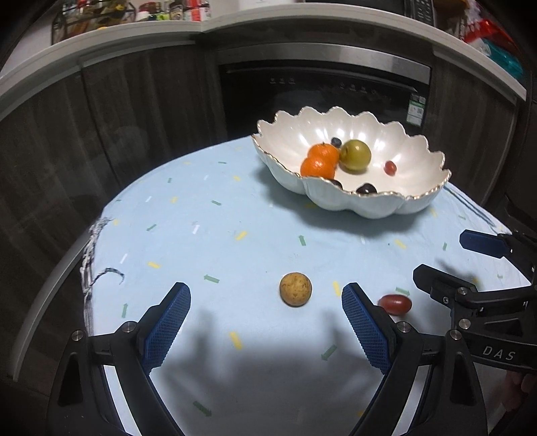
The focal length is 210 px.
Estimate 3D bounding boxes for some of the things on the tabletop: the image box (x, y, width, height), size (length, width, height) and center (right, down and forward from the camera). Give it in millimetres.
- brown round longan: [279, 272, 33, 35], [25, 22, 19], [22, 58, 155] mm

